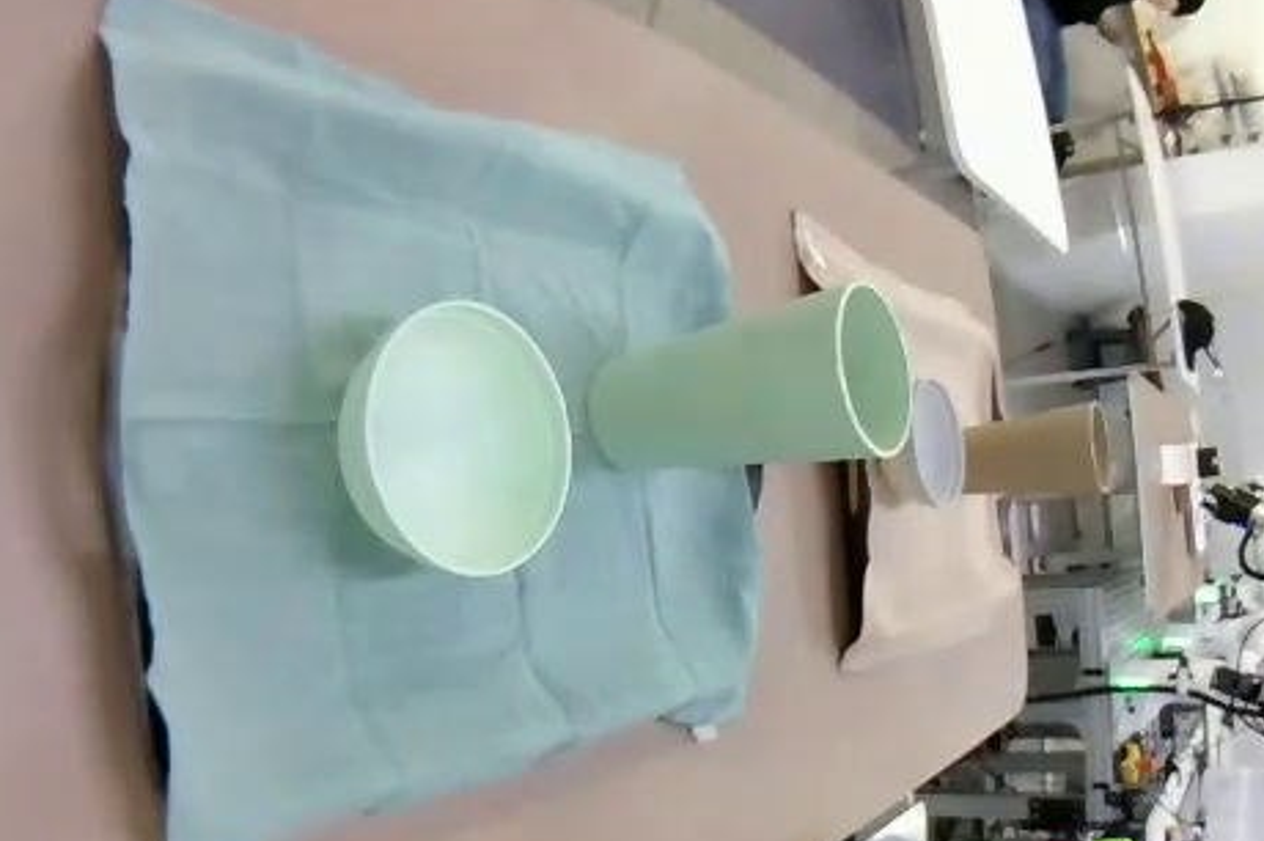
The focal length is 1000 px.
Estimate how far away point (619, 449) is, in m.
0.58
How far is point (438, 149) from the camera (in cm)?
48.3
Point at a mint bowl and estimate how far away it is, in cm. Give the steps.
Location: (452, 435)
Edge pixels: (454, 300), (454, 573)
Size in pixels = 573 − 300 = 273 px
Physical size ≈ 12.4 cm
Depth = focal length × physical size ÷ size in pixels = 1000 × 12.4 ÷ 273 = 45.4 cm
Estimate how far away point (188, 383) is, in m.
0.37
